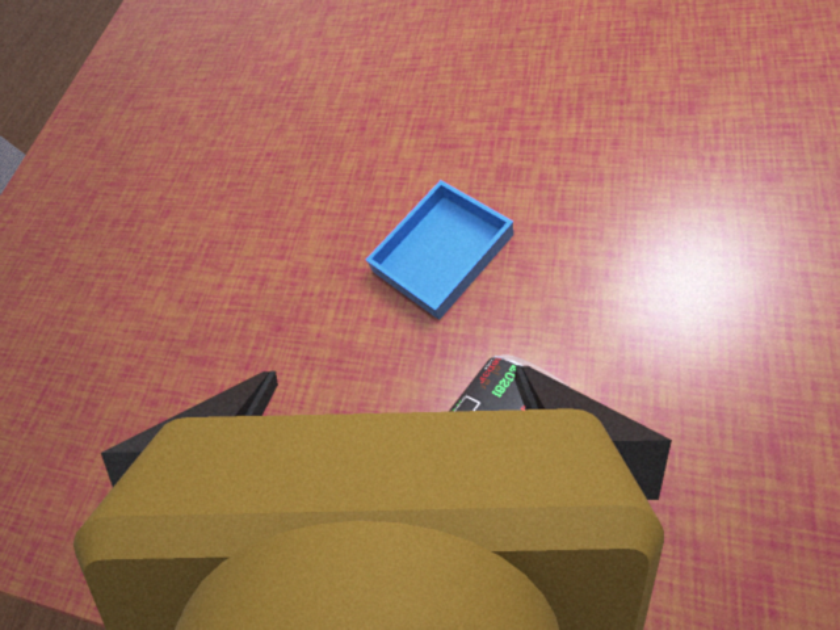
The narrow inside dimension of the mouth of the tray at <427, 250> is 5.7 centimeters.
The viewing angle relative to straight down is 27°.
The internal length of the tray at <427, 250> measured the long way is 7.3 centimeters.
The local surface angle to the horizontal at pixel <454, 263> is 0°.
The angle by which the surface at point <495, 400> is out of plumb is 64°.
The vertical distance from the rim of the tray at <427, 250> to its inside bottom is 1.3 centimeters.
